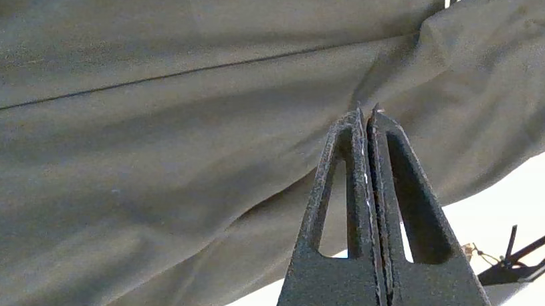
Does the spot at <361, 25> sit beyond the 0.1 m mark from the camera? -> Yes
